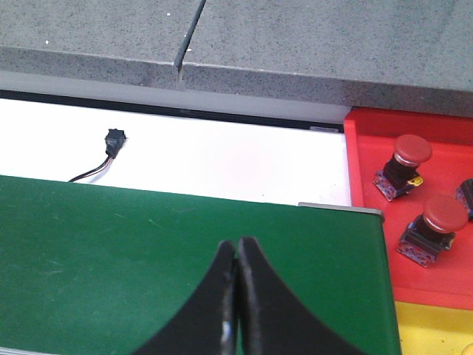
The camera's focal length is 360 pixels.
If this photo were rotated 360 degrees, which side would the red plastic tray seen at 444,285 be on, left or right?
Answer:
right
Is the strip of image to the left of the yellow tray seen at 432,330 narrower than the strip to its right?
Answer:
no
